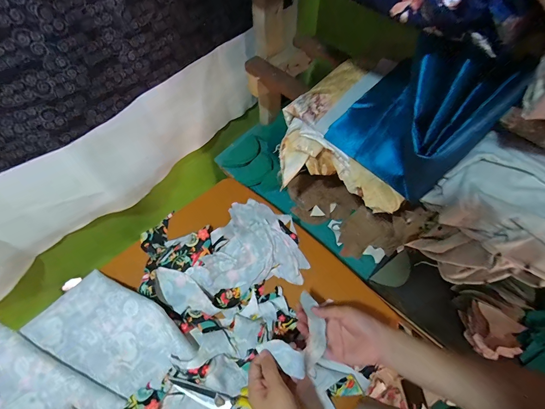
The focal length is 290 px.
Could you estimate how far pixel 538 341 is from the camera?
21.89 inches

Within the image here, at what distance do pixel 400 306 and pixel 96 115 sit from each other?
0.71 m

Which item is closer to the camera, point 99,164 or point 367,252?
point 99,164

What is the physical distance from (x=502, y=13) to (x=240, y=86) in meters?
0.62

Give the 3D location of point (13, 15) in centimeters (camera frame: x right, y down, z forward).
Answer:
(-32.9, -24.0, 36.4)

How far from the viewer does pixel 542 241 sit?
346 mm

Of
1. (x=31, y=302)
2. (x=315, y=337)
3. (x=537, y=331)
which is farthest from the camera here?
(x=31, y=302)

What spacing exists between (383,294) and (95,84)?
27.23 inches

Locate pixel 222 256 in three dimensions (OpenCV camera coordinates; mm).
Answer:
(-98, 101, 557)

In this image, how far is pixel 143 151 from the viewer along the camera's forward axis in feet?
2.09

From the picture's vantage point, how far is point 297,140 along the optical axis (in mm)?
514

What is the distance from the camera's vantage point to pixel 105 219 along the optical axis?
0.83 metres

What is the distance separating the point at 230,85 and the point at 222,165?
213 mm

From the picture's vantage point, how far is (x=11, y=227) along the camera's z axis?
1.827 ft

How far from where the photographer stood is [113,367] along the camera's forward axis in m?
0.47

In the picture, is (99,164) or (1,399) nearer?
(1,399)

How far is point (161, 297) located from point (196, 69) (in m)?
0.49

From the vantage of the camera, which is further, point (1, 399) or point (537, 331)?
point (537, 331)

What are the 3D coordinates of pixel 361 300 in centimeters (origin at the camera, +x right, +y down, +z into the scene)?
(16.4, 17.8, 52.8)

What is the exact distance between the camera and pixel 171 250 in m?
0.55

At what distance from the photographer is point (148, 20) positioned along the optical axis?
0.50 meters

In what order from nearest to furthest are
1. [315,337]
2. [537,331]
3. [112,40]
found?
1. [315,337]
2. [112,40]
3. [537,331]

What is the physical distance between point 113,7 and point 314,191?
525 millimetres
